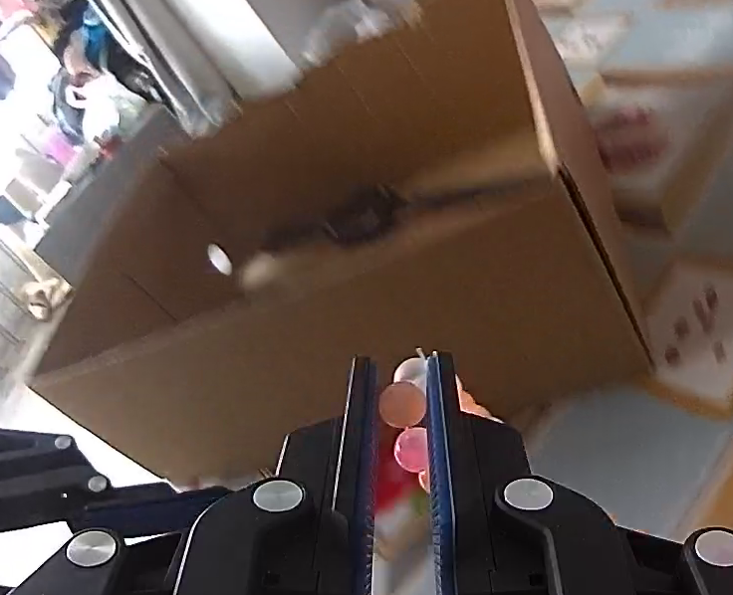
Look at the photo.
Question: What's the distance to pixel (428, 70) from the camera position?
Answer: 0.361 metres

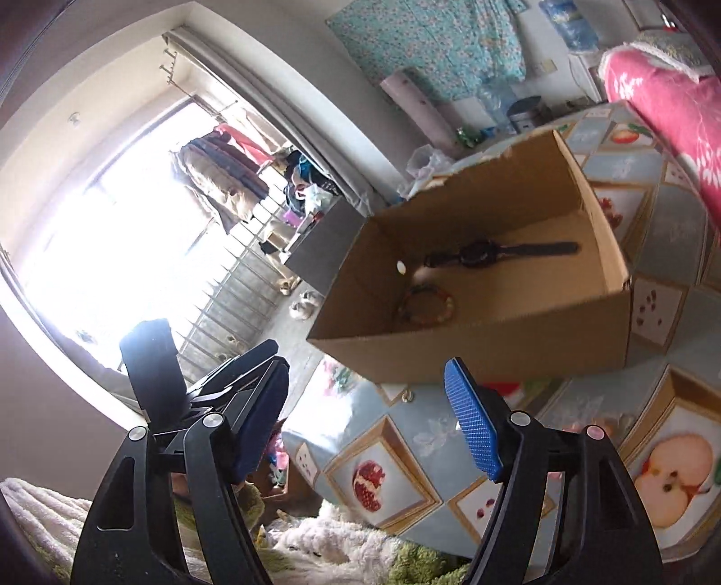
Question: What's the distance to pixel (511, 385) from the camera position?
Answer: 0.215 metres

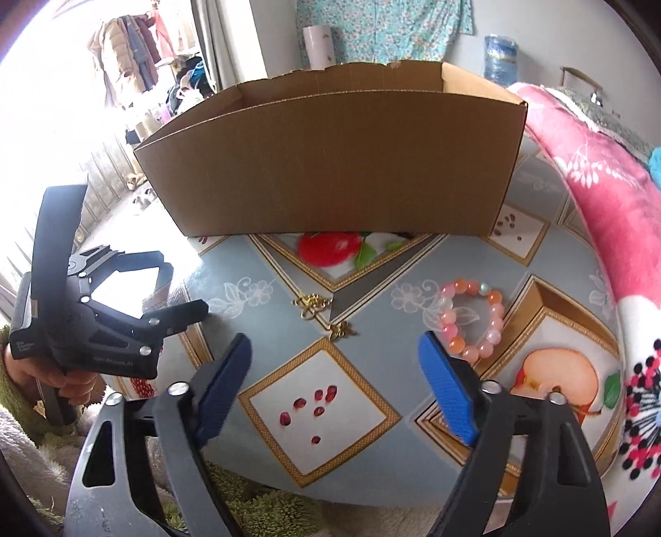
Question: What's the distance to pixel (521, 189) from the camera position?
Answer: 0.207 metres

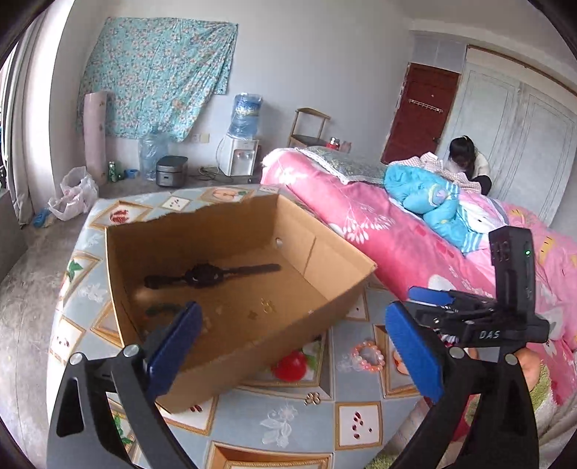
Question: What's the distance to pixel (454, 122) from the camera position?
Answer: 1.891 metres

